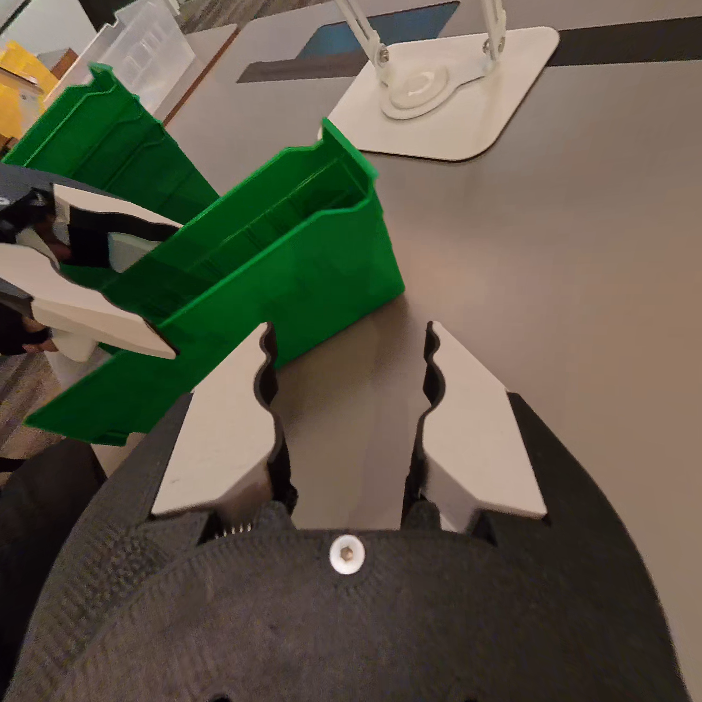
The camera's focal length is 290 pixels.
<question>Please report the distance between the lens and the surface at (346, 112). Give it in millimetres.</question>
<answer>370 millimetres</answer>
<question>Work out which of the surface at (591, 216) and the surface at (658, 319) is closer to the camera.</question>
<answer>the surface at (658, 319)</answer>
<question>Let me know the depth of the surface at (650, 545). Give it in millimetres.</question>
<answer>146 millimetres</answer>
<question>Looking at this photo, is the surface at (612, 438) or the surface at (338, 457) farther from where the picture was taken?</question>
<answer>the surface at (338, 457)</answer>
